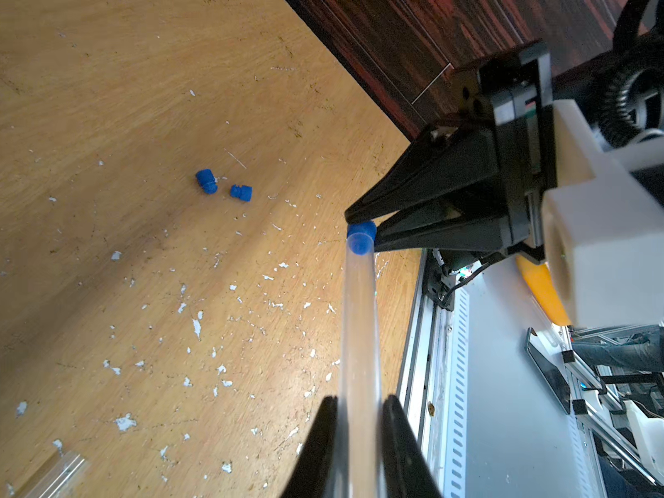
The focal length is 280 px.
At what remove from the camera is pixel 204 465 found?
21.8cm

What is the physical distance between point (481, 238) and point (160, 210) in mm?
274

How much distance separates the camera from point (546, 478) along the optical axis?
439 millimetres

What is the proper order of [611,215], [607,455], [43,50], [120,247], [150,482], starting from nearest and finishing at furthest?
1. [611,215]
2. [150,482]
3. [120,247]
4. [43,50]
5. [607,455]

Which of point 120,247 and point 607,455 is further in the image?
point 607,455

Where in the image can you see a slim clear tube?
(360, 327)

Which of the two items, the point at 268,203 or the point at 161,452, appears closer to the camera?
the point at 161,452

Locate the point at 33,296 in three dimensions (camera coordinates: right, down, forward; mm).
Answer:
(-200, 30, 207)

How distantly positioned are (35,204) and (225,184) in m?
0.145

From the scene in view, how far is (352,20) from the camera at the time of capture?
1.891 ft

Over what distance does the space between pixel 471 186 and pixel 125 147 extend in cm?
30.6

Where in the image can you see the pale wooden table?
[77,129]

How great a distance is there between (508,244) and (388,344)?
25.7cm

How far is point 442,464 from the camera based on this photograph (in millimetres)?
333

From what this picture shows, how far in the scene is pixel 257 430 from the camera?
247mm

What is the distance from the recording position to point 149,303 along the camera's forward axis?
9.50 inches

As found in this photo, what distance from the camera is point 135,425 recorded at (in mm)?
208

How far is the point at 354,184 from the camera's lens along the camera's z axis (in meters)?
0.465

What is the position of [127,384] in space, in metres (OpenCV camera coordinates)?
(-0.146, 0.092, 0.214)
